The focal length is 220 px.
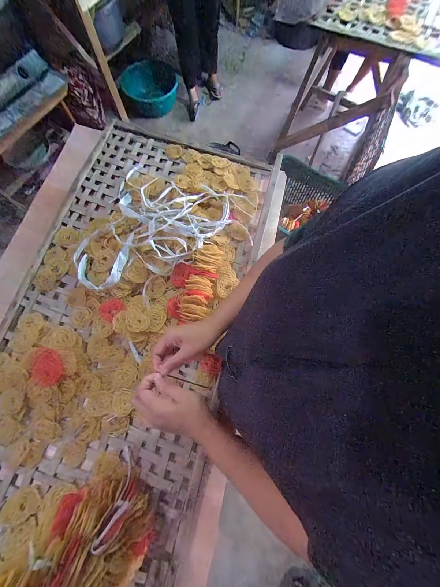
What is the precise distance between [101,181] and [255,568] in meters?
1.671

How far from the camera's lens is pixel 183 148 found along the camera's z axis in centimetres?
74.0

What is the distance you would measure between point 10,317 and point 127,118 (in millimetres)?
1536

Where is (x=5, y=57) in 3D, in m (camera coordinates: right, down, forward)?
(-0.949, -1.043, 0.993)

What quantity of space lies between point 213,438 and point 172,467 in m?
0.280

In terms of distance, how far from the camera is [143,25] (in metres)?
1.289

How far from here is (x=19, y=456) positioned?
1.662 ft

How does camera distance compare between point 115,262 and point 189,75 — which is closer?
point 115,262

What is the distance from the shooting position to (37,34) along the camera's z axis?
0.999 metres

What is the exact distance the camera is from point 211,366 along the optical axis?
553 millimetres

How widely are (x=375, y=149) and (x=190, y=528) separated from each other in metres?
1.630

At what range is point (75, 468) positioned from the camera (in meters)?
0.509

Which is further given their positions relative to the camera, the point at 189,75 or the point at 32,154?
the point at 189,75

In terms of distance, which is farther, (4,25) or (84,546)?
(4,25)

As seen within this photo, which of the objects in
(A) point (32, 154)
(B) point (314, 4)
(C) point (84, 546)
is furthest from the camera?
(A) point (32, 154)

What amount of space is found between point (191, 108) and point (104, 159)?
1.273 m

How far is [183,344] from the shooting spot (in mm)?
379

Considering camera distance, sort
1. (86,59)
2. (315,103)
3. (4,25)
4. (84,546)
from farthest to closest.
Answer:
1. (315,103)
2. (86,59)
3. (4,25)
4. (84,546)

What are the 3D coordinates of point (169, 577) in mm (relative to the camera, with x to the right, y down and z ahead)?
(-103, 580, 459)

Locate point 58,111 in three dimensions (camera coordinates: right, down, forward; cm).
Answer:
(-91.2, -102.6, 126.7)

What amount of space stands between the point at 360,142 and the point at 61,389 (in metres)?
1.592

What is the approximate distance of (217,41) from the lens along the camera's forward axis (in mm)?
1553

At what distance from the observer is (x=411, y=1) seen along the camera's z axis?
68.0 centimetres
